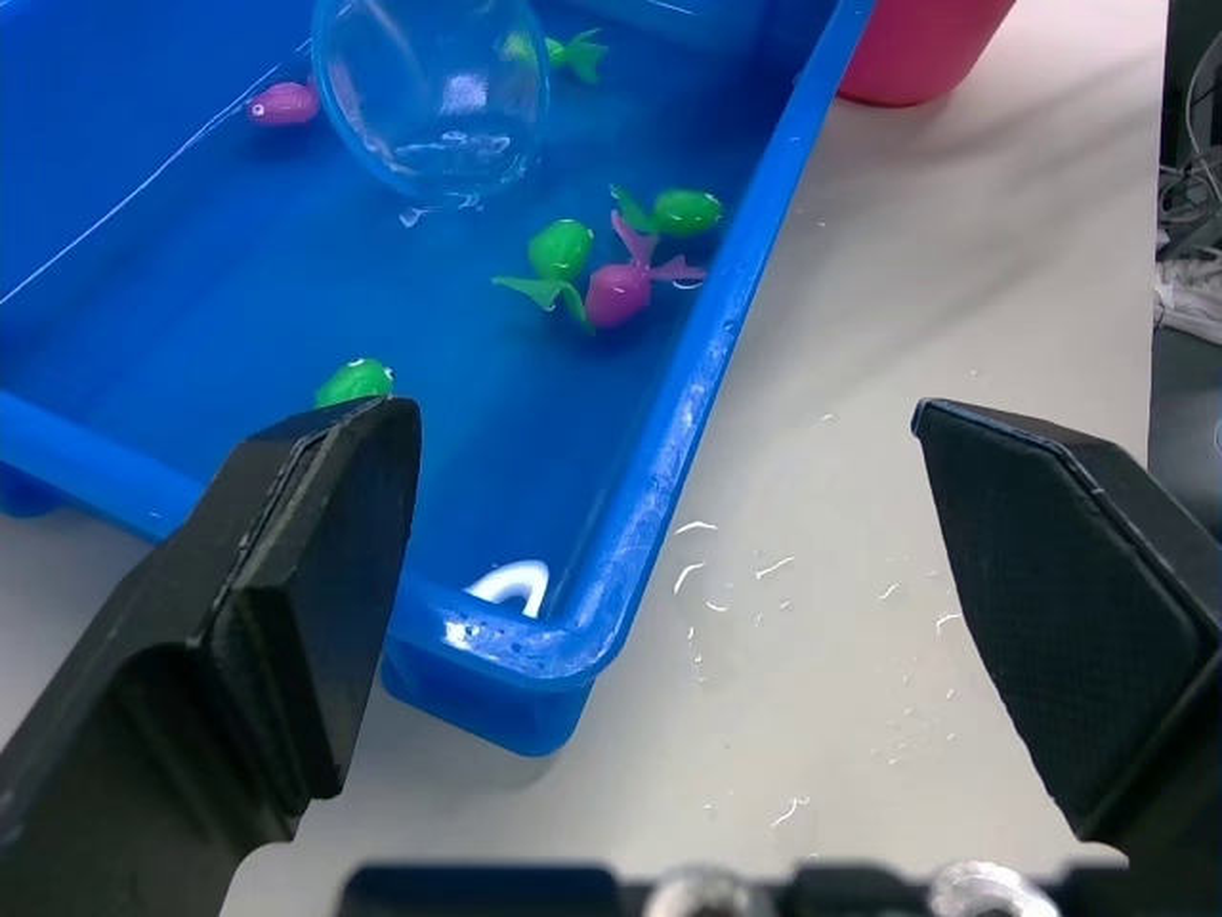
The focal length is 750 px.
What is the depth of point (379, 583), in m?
0.08
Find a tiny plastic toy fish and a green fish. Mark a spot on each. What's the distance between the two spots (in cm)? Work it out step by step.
Tiny plastic toy fish: pixel (621, 287), depth ~ 21.7 cm
Green fish: pixel (358, 381), depth ~ 19.5 cm
Difference in the image plane ~ 7.5 cm
Depth difference = 21.7 - 19.5 = 2.2 cm
Total distance = sqrt(difference in the image plane**2 + depth difference**2) = sqrt(7.5**2 + 2.2**2) = 7.8 cm
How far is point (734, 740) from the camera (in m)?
0.18
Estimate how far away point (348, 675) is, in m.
0.07
